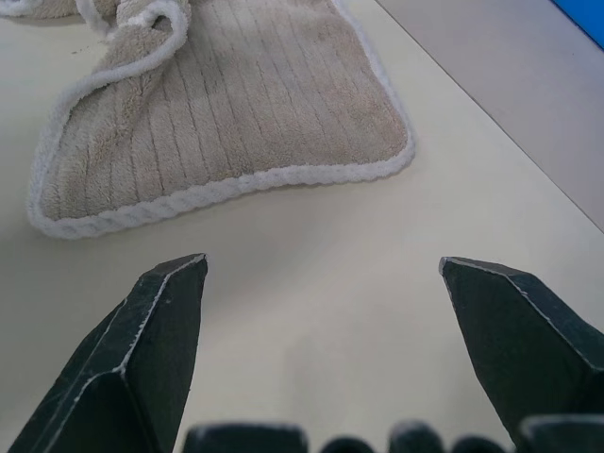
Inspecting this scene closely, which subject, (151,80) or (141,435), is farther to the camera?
(151,80)

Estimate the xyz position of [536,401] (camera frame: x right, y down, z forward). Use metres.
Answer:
(0.043, 0.031, 0.066)

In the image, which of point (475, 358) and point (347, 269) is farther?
point (347, 269)

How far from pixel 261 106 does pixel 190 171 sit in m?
0.06

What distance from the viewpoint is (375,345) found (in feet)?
0.55

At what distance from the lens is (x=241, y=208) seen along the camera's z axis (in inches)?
7.32

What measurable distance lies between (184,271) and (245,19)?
8.31 inches

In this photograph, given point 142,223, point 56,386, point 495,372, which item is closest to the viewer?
point 56,386

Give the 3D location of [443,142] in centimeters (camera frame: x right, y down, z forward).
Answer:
(9.2, -5.3, 23.6)

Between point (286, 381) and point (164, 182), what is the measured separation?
10.8 centimetres

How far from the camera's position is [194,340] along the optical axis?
3.52 inches

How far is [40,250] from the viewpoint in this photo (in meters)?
0.16

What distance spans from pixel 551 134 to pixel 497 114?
0.04 meters

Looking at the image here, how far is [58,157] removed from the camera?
0.17 metres

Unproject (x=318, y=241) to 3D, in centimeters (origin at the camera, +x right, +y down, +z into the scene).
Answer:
(1.1, 0.8, 19.0)

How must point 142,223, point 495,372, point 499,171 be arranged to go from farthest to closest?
point 499,171 → point 142,223 → point 495,372

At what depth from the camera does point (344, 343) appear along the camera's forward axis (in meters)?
0.17

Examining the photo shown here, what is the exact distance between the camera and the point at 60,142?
178mm

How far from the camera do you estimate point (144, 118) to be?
0.19m

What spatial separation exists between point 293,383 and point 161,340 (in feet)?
0.34

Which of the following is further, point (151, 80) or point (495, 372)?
point (151, 80)

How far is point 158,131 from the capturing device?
0.19 m

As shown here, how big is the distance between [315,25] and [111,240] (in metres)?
0.19
